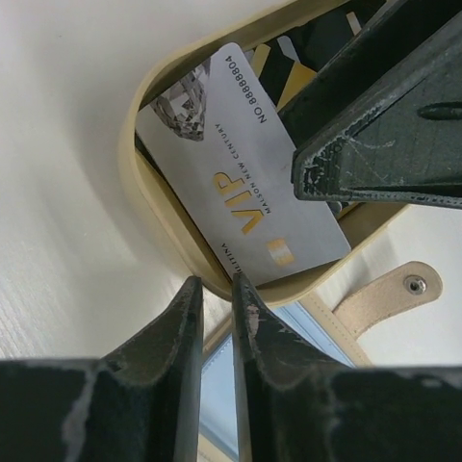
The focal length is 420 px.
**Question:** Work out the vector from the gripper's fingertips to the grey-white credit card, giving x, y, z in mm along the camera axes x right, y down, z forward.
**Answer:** -2, -54, -1

